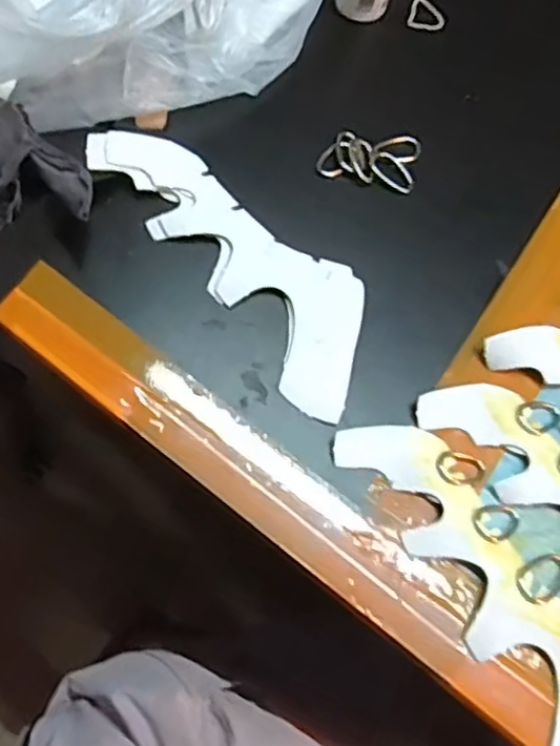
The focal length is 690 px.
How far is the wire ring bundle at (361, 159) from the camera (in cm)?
46.8
